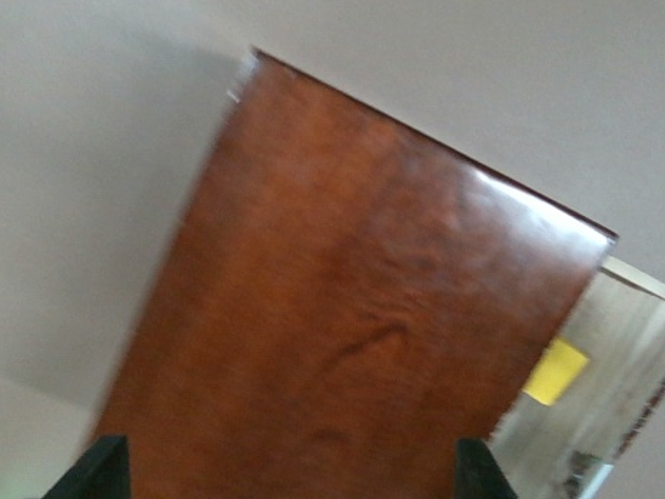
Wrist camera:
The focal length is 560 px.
depth of point (x=647, y=483) Answer: About 65.8 cm.
Could you check if point (x=422, y=13) is closer to the camera than 20 cm? Answer: No.
point (x=308, y=209) further than 64 cm from cam Answer: No.
How far back from the lens is point (x=242, y=95)? Answer: About 32.7 cm.
Estimate how far from the lens point (x=561, y=276) is. Answer: About 36.1 cm.
